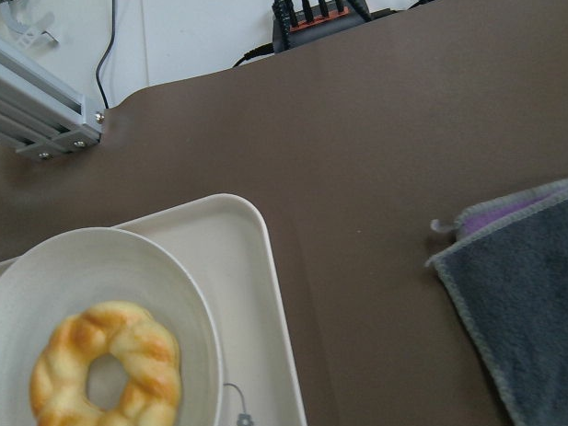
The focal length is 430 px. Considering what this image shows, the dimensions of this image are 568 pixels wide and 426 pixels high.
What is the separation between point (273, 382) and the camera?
9.87 inches

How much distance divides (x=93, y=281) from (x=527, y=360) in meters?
0.282

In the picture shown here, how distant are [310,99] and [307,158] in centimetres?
4.4

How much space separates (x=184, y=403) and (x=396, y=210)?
0.177m

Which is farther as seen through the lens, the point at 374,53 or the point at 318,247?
the point at 374,53

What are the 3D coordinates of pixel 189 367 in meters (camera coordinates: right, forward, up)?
(-0.060, 0.271, -0.098)

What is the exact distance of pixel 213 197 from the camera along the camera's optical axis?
0.937 feet

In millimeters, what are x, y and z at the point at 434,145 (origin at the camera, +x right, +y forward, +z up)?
(92, 259, 41)

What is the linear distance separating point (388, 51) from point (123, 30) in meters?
0.448

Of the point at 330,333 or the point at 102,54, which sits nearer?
the point at 330,333

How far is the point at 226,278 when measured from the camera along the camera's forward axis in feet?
0.911

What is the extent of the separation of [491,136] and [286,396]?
193 millimetres

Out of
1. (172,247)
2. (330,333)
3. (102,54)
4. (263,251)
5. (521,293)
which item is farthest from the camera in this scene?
(102,54)

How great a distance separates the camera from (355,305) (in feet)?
0.817

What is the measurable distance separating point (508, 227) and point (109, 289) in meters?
0.263

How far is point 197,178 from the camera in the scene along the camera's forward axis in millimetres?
307

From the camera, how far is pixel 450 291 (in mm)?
234

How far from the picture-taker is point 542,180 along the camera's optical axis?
234mm

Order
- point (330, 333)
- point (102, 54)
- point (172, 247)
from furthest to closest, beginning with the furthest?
point (102, 54), point (172, 247), point (330, 333)

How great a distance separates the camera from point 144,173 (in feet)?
1.062

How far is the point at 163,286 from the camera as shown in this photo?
29.2 cm

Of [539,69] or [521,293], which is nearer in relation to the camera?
[521,293]

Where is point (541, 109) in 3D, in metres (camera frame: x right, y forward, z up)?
(0.148, 0.244, 0.059)
